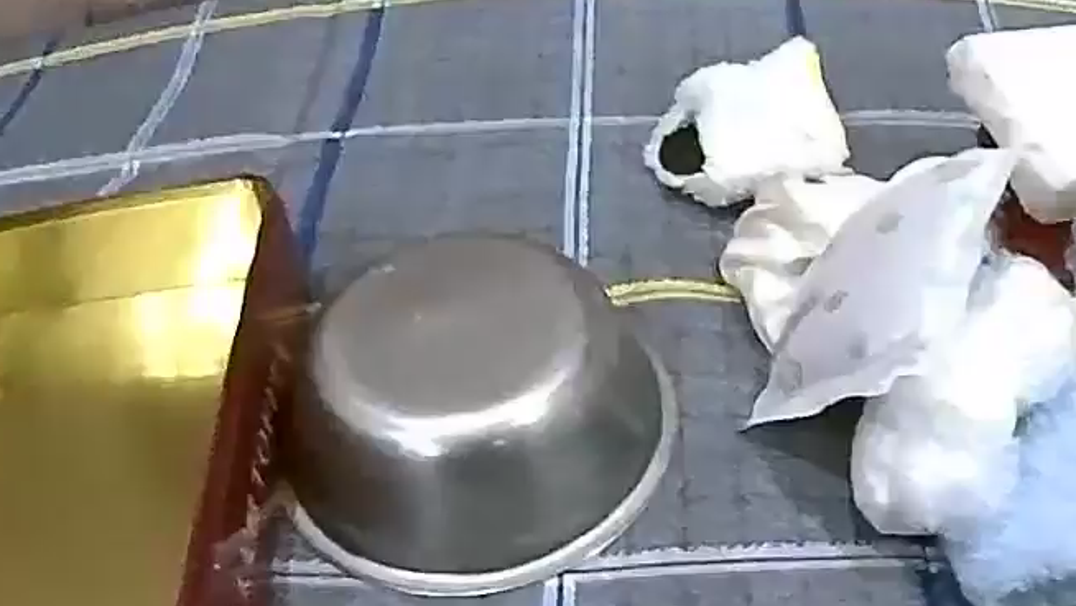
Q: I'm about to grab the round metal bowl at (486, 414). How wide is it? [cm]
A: About 11.3 centimetres.
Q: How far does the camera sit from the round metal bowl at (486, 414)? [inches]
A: About 10.6 inches.
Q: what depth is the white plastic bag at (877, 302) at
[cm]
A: About 26.6 centimetres.
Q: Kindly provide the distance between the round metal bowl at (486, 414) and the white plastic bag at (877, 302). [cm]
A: About 11.0 centimetres.
